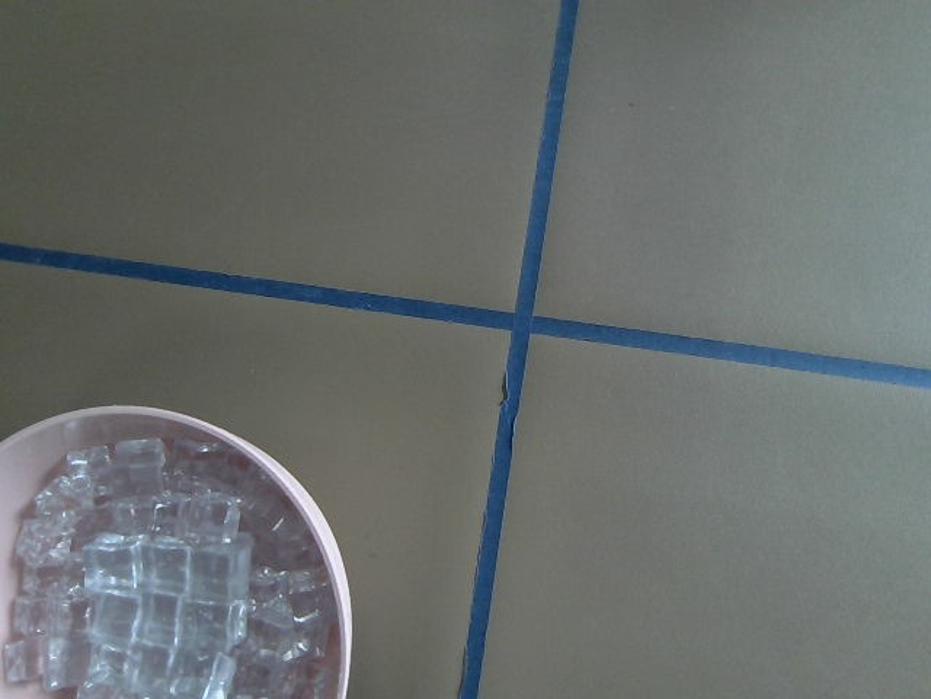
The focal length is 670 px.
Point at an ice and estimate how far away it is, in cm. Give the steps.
Location: (218, 564)
Opposite edges: (192, 564), (249, 569)
Size in pixels = √((249 - 192)² + (569 - 564)²) = 57 px
Real size ≈ 2.7 cm
Depth = focal length × real size / size in pixels = 670 × 2.7 / 57 = 31.7 cm
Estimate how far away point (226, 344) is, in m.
0.389
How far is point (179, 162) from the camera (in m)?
0.400
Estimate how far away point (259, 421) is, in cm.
38.4
